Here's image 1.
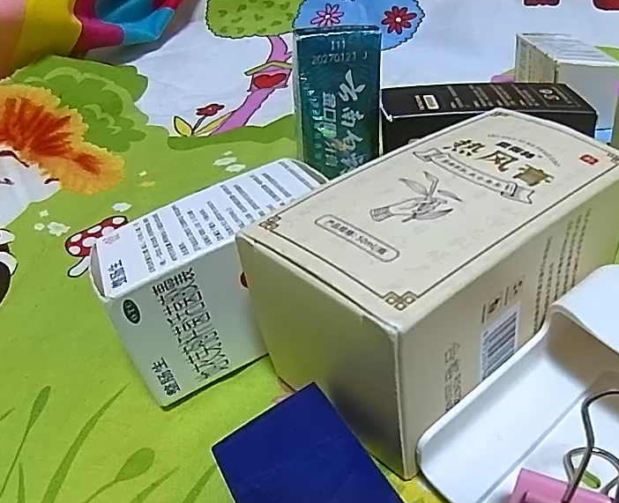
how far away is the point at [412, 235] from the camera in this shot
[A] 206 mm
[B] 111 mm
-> [B] 111 mm
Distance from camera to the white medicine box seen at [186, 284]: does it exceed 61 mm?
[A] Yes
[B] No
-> [A] Yes
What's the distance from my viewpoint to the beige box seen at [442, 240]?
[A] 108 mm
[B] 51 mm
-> [A] 108 mm
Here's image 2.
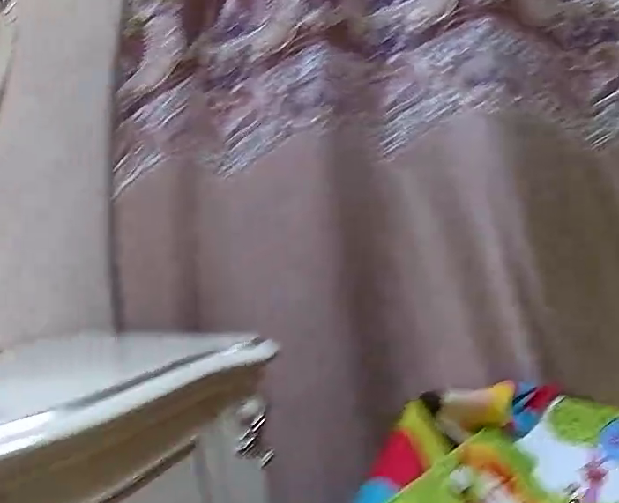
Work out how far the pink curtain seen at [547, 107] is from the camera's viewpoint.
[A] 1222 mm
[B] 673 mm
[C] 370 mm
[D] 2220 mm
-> [B] 673 mm
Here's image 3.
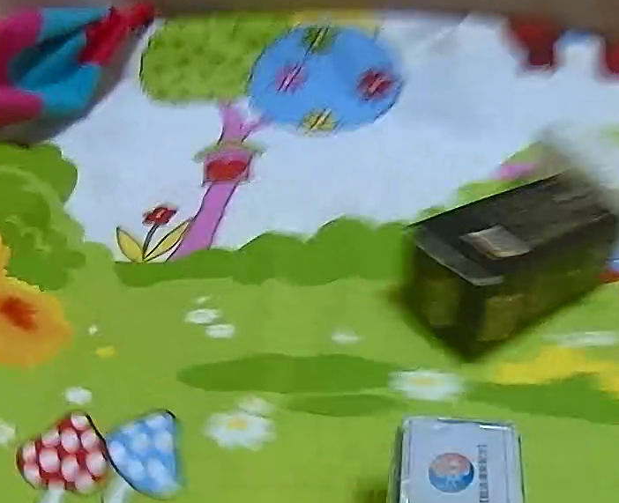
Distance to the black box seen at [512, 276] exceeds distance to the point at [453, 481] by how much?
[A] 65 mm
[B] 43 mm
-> [A] 65 mm
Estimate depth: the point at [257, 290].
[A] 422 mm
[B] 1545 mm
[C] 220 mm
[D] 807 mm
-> [C] 220 mm
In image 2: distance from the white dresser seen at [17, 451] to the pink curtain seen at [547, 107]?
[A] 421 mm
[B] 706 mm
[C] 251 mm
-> [B] 706 mm
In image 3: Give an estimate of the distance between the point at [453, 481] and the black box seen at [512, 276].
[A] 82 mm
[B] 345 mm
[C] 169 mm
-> [A] 82 mm
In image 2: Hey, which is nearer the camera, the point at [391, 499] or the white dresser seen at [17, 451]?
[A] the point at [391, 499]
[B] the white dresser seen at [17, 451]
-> [B] the white dresser seen at [17, 451]
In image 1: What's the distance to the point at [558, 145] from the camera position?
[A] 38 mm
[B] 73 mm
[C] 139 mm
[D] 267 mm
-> [C] 139 mm
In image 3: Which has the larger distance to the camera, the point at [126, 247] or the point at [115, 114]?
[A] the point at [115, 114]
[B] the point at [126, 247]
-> [A] the point at [115, 114]
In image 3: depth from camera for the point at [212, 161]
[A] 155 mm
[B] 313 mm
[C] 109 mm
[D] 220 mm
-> [B] 313 mm
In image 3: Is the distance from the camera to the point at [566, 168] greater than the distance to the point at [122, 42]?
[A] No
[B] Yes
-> [A] No
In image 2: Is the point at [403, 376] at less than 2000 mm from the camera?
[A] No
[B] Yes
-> [B] Yes
